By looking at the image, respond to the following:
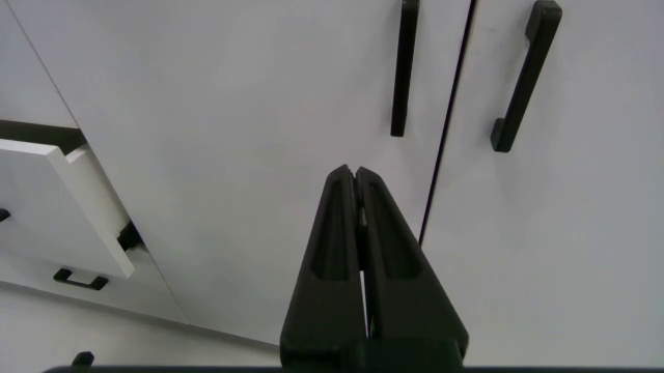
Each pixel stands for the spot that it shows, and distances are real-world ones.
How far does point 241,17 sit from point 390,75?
12.2 cm

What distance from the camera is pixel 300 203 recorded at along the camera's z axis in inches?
15.20

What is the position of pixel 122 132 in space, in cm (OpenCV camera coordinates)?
(-21.9, -5.7, 36.0)

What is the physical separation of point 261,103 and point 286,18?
3.13 inches

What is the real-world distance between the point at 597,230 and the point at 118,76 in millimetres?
484

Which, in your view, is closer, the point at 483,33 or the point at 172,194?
the point at 483,33

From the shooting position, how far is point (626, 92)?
0.246 m

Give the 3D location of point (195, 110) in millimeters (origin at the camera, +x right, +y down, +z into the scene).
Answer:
(-127, -71, 322)

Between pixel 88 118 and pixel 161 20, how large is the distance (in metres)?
0.163

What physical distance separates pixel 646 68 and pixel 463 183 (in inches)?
6.15

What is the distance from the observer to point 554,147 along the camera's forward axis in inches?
11.26

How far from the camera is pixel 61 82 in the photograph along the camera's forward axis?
0.331 meters

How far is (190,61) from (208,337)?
23.48 inches

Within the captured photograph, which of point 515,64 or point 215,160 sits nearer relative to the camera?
point 515,64

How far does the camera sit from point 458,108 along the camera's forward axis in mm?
286

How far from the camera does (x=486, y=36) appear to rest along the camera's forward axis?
0.242 m

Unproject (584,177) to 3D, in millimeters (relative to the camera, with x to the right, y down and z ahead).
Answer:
(227, -7, 299)

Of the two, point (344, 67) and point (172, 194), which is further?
point (172, 194)

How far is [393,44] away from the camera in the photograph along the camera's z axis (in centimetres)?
25.3

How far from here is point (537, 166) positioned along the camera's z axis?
302 mm

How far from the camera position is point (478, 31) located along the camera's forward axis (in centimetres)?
24.0
